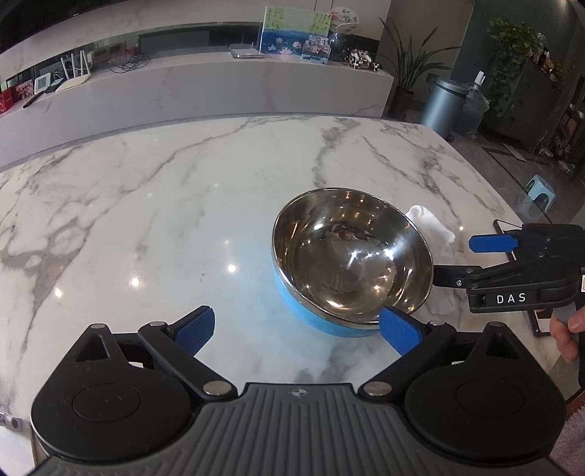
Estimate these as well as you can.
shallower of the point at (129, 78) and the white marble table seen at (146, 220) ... the white marble table seen at (146, 220)
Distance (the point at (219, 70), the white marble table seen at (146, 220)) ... 116.0 centimeters
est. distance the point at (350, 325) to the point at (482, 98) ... 228.5 centimeters
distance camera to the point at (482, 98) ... 153.4 centimeters
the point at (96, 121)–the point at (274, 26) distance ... 106.4 centimeters
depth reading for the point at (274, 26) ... 113.7 centimeters
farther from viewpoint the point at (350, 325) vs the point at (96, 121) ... the point at (96, 121)
